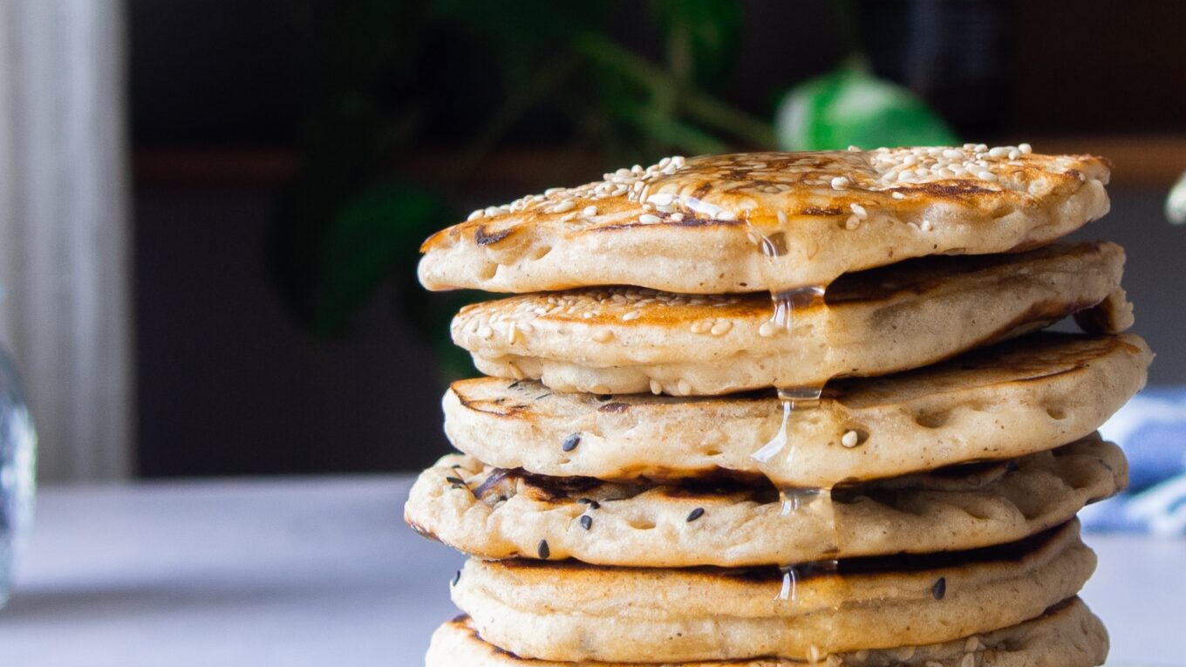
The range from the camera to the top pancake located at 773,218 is 21.0 inches.
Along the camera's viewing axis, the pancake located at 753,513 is 21.0 inches out.
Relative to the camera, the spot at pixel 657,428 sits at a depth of 21.2 inches.
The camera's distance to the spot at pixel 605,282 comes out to 21.5 inches.
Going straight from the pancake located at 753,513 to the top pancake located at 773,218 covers 1.7 inches.
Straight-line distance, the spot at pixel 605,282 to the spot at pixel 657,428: 0.9 inches.
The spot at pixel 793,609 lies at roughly 21.0 inches from the camera.
